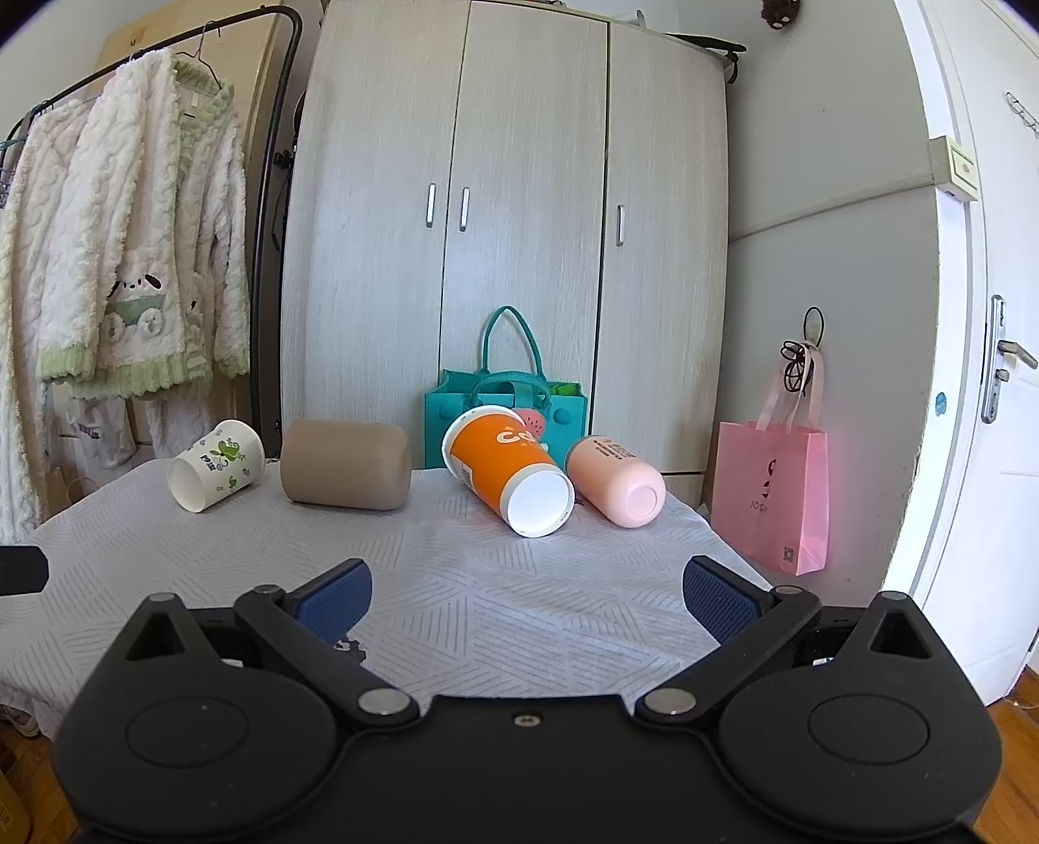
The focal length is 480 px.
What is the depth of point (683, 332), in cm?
110.9
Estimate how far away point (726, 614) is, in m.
0.100
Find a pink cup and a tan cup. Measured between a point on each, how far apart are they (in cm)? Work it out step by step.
Pink cup: at (617, 480), depth ≈ 39.5 cm
Tan cup: at (347, 465), depth ≈ 37.2 cm
Difference across the image ≈ 22.1 cm
Depth difference = 39.5 − 37.2 = 2.3 cm
Straight-line distance = √(difference across the image² + depth difference²) = √(22.1² + 2.3²) = 22.2 cm
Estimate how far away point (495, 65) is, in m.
0.838
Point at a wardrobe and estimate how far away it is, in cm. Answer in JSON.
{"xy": [507, 227], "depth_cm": 95.7}
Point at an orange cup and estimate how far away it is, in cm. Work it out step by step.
Pixel: (507, 470)
Edges: (482, 501), (538, 441)
Span in the image = √((538 − 482)² + (501 − 441)²) = 82 px
Physical span ≈ 6.8 cm
Depth = focal length × physical span ÷ span in the image = 480 × 6.8 ÷ 82 = 39.8 cm
